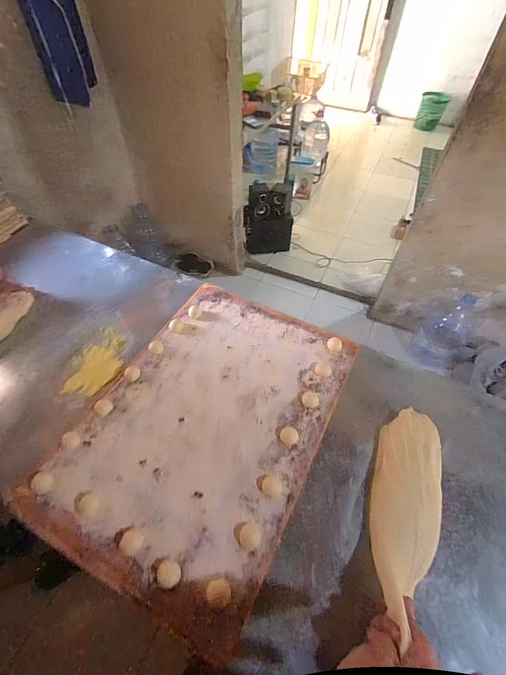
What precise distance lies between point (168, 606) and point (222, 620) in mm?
80

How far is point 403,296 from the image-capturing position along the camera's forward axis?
1.841 meters

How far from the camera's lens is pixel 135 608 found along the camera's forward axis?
0.451 m

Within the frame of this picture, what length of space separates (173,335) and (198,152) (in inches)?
58.30

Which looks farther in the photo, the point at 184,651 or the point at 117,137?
the point at 117,137

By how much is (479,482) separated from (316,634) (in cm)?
39.7

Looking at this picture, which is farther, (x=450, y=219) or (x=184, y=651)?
(x=450, y=219)

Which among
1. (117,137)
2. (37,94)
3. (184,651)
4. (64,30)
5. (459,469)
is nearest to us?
(184,651)

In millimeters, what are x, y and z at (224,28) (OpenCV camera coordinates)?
(-119, -1288, 1326)

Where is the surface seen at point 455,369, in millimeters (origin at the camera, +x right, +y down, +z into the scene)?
(1160, 184, 1826)

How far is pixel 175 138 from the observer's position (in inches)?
70.14

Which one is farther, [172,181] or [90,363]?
[172,181]

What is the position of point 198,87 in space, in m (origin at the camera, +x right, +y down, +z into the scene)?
(-0.265, -1.223, 1.561)

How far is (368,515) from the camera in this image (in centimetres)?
55.9

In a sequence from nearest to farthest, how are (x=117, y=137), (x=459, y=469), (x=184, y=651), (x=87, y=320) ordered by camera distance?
(x=184, y=651) < (x=459, y=469) < (x=87, y=320) < (x=117, y=137)

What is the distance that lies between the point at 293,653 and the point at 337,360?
49.9 centimetres

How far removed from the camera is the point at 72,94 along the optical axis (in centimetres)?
142.5

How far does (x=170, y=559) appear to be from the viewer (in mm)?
487

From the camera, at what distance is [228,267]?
2.211 meters

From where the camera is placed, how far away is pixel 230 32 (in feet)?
4.325

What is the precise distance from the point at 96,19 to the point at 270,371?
6.049 ft

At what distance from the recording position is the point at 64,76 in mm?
1375

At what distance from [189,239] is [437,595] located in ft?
6.766
